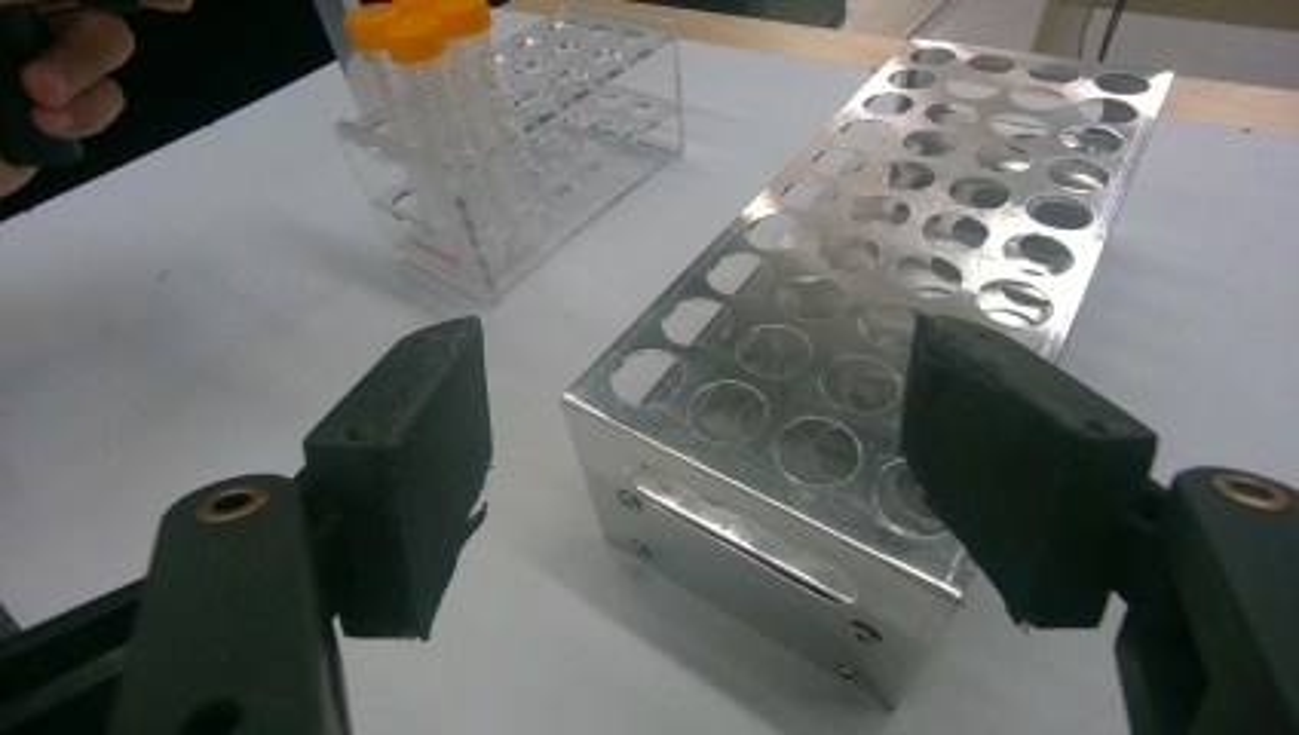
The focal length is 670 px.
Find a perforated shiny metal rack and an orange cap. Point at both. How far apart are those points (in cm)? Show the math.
Perforated shiny metal rack: pixel (939, 209), depth ≈ 20.6 cm
Orange cap: pixel (412, 32), depth ≈ 23.2 cm
Offset in the image plane ≈ 18.7 cm
Depth offset = 23.2 − 20.6 = 2.6 cm
Straight-line distance = √(offset in the image plane² + depth offset²) = √(18.7² + 2.6²) = 18.9 cm
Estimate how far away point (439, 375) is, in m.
0.085
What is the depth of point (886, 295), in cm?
18.3
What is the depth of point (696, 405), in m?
0.165
